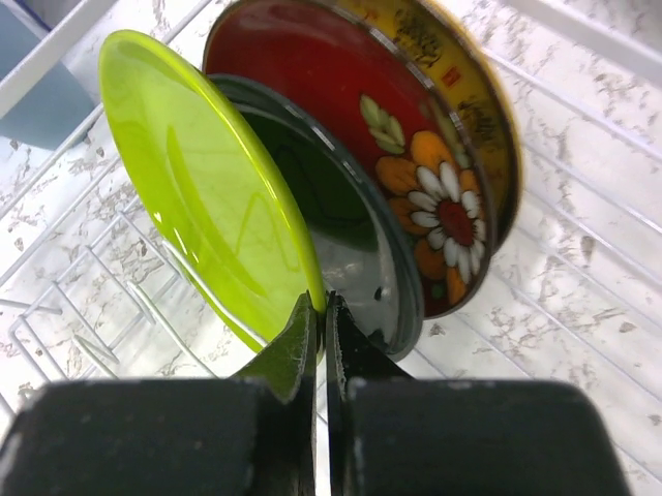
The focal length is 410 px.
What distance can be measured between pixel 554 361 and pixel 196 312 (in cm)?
21.7

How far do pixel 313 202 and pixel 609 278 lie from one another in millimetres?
183

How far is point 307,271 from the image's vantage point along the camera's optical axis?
122 millimetres

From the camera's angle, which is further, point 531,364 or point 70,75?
point 70,75

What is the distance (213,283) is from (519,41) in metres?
0.254

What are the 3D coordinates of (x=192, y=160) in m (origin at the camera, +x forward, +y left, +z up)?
(0.173, 0.058, 0.038)

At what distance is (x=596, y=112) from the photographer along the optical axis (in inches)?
9.90

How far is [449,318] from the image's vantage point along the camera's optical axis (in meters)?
0.238

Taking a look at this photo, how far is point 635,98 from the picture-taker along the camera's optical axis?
249mm

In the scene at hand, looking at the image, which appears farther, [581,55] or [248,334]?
[581,55]

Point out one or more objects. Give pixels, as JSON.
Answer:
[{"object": "red flowered bowl", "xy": [414, 165]}, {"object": "yellow-brown patterned plate", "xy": [481, 98]}, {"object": "black plate", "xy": [357, 243]}]

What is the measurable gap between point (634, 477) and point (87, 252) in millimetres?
357

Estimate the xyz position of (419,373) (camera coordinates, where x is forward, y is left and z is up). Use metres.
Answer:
(0.233, -0.052, -0.072)

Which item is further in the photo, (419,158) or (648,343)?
(648,343)

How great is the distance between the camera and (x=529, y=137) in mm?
255

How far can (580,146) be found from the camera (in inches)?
9.77

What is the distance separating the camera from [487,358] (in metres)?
0.229

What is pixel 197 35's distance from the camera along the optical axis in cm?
31.5
